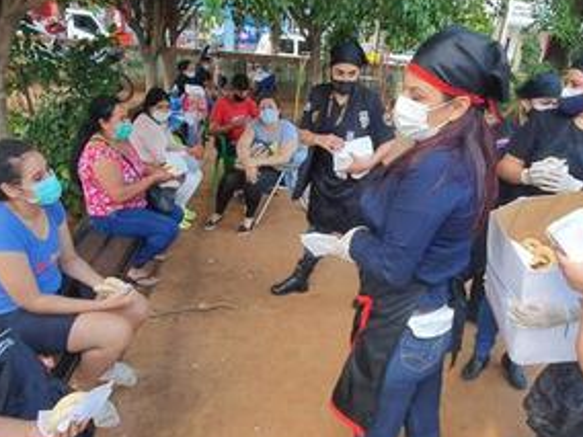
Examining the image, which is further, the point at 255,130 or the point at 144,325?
the point at 255,130

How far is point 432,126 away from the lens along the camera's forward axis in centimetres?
193

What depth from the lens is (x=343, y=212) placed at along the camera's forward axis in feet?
13.8

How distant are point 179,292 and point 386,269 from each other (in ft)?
9.84

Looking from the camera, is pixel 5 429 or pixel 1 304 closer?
pixel 5 429

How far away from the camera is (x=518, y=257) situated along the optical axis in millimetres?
1955

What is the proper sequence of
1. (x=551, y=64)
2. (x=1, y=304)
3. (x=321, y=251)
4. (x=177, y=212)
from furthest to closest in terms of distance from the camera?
(x=551, y=64) > (x=177, y=212) > (x=1, y=304) > (x=321, y=251)

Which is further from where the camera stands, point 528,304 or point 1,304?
point 1,304

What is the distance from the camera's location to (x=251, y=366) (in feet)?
12.1

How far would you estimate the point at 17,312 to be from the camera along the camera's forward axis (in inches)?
110

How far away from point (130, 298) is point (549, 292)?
2.09 m

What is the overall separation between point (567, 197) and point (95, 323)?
2.25 meters

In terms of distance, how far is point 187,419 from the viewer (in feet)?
10.3

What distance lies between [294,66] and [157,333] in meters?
12.2

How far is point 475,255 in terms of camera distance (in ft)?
11.2

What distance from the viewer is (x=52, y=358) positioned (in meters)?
3.02

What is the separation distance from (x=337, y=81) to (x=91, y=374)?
255 centimetres

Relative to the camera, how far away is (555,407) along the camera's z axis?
209cm

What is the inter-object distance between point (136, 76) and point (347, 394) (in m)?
13.0

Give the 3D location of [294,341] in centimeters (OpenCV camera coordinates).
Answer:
(2, 87, 399)

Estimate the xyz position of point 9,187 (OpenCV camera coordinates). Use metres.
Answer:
(-1.24, -0.13, 2.62)

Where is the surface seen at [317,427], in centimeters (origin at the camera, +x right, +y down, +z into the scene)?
(14, 117, 314)

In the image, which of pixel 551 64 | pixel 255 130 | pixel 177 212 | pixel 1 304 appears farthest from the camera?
pixel 551 64
